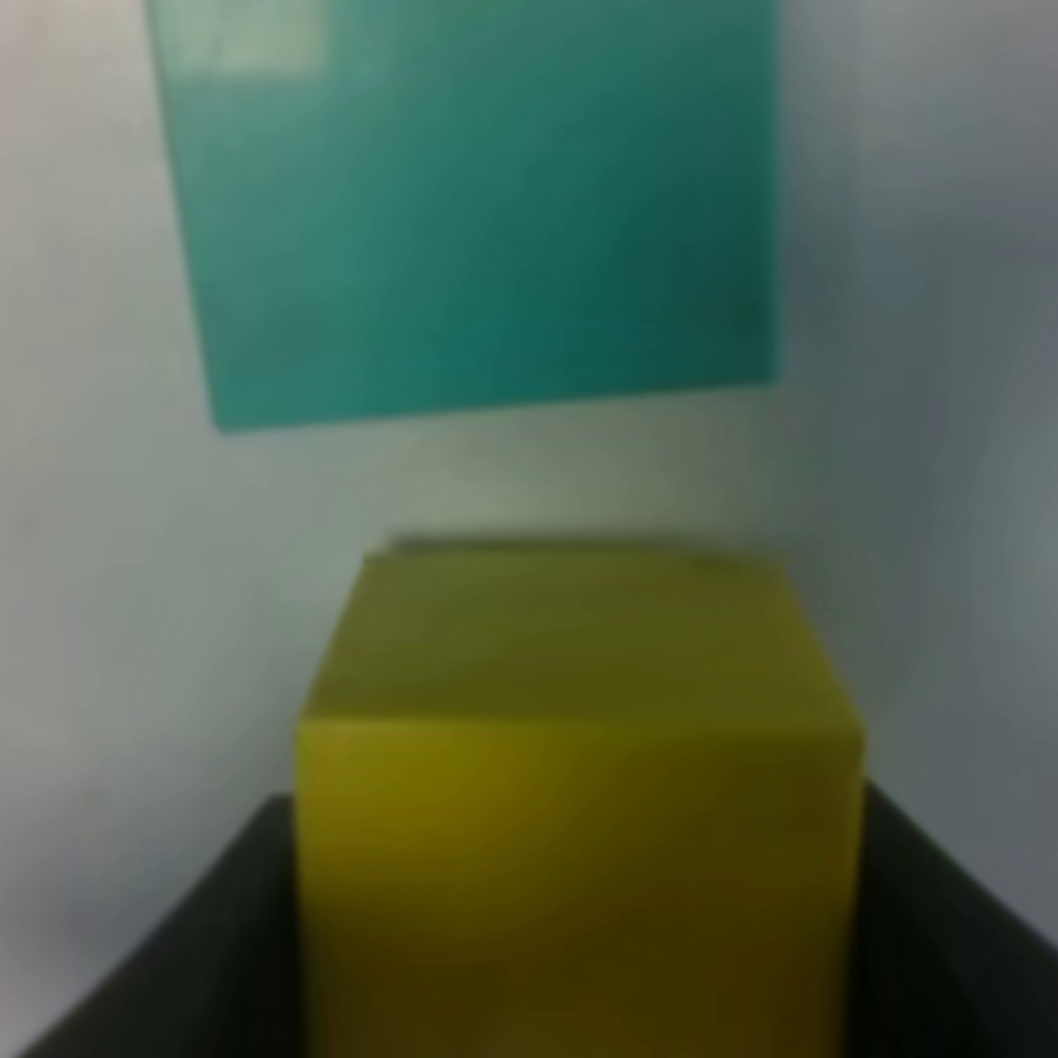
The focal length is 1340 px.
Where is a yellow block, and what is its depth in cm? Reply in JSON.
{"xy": [580, 761], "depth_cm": 10.7}
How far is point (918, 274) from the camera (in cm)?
13.4
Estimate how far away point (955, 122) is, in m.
0.13
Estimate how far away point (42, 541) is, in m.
0.14
